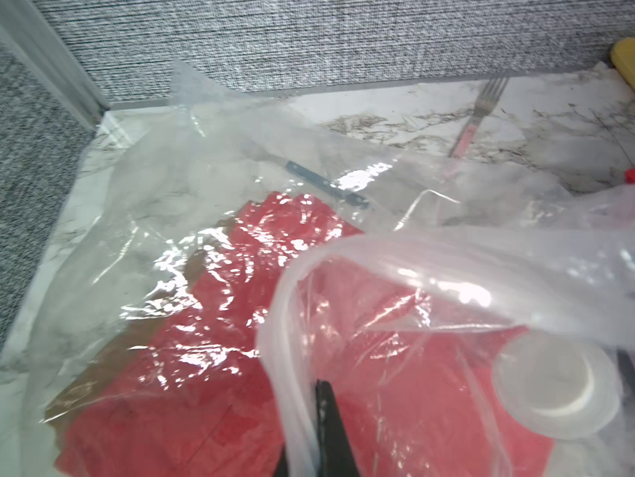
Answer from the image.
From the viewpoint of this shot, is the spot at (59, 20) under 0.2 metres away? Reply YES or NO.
NO
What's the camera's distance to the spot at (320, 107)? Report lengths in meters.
0.388
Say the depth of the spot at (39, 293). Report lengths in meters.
0.276
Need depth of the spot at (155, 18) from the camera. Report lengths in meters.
0.358
